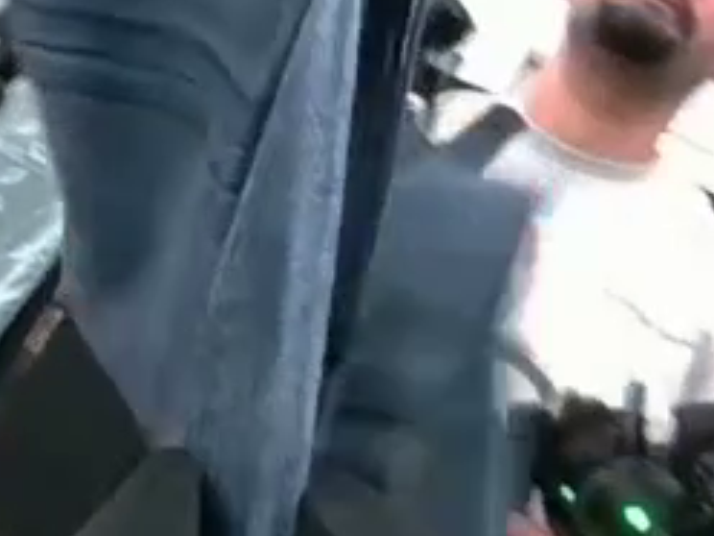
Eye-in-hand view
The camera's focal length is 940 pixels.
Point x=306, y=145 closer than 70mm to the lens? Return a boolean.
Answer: False
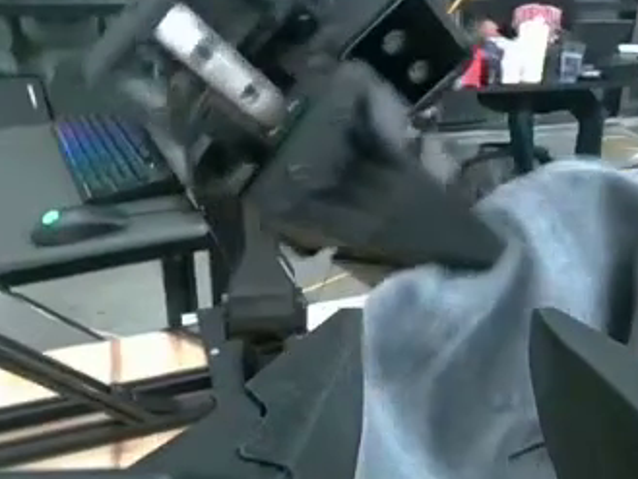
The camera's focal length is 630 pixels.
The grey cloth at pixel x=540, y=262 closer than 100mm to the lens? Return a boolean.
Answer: False
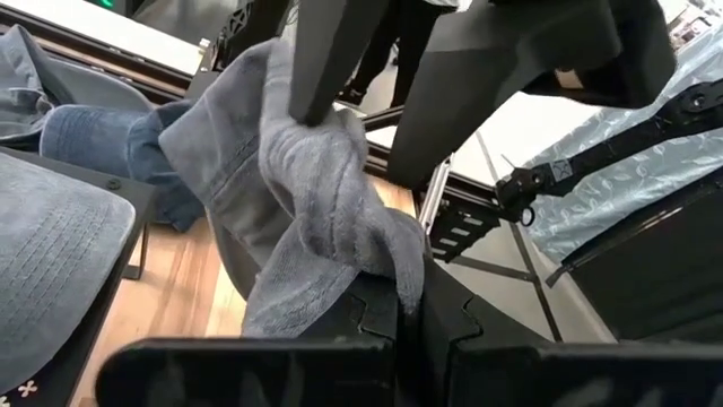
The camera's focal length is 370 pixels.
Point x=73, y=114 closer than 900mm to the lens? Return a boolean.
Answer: True
